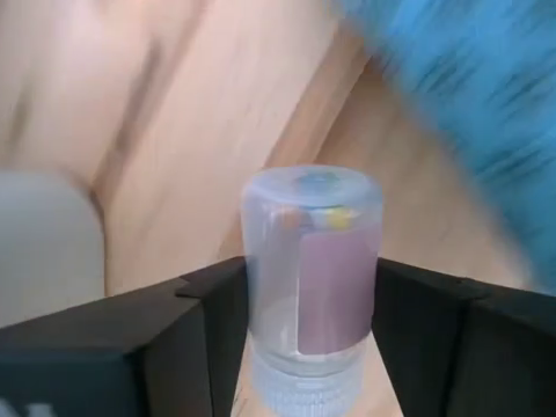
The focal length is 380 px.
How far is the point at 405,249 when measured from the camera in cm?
12.6

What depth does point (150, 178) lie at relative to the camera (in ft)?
0.450

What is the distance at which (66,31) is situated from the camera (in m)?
0.134

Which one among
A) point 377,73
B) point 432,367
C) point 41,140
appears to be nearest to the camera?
point 432,367

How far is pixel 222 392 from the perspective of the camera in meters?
0.075

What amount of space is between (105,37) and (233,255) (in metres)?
0.090

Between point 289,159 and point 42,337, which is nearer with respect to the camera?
point 42,337

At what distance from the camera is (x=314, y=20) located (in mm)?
121

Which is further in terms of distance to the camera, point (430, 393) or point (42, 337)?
point (430, 393)

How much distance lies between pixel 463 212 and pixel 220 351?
9.1 cm

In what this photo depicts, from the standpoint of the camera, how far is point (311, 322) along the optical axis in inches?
3.61

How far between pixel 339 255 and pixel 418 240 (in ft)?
0.161

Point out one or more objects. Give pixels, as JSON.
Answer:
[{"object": "small clear vial", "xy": [308, 272]}]

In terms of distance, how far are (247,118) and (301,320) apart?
7.1cm

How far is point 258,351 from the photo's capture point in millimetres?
101

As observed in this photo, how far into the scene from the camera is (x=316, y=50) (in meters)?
0.122

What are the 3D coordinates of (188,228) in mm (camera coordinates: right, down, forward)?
(-33, 7, 137)

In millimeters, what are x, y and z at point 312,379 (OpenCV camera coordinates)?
(9, 44, 97)
